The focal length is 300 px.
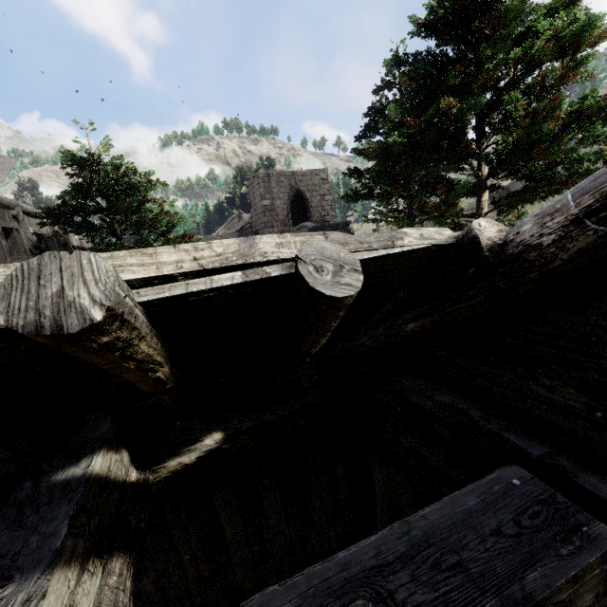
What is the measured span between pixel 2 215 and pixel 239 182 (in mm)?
54331

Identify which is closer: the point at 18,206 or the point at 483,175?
the point at 483,175

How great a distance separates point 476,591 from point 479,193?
8.50m

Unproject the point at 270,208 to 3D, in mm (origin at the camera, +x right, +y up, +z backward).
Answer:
(-2545, 7415, -23609)

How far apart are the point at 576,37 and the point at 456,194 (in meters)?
2.86

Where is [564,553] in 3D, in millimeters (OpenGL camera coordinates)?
(880, -842, -1022)

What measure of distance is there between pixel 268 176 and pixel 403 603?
24.9 m

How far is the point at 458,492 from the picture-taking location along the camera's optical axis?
4.19 feet

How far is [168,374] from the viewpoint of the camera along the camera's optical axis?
1574 millimetres

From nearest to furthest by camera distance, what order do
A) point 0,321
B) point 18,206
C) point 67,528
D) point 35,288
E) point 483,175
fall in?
point 0,321 → point 35,288 → point 67,528 → point 483,175 → point 18,206

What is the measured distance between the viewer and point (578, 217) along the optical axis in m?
1.15

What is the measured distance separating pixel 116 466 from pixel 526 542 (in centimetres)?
254

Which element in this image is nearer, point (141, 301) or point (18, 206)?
point (141, 301)

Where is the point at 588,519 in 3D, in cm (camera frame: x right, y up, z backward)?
(105, -80, -112)

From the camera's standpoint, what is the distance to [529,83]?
6.78m

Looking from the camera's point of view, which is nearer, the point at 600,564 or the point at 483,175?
the point at 600,564

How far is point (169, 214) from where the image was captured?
39.4 feet

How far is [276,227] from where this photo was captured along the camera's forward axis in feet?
78.6

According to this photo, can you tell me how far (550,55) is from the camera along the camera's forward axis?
539cm

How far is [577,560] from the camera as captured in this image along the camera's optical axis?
1.00m

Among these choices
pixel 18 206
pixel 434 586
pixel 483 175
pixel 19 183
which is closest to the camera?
pixel 434 586

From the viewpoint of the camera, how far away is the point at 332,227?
22703 millimetres

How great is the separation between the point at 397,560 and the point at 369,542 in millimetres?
106
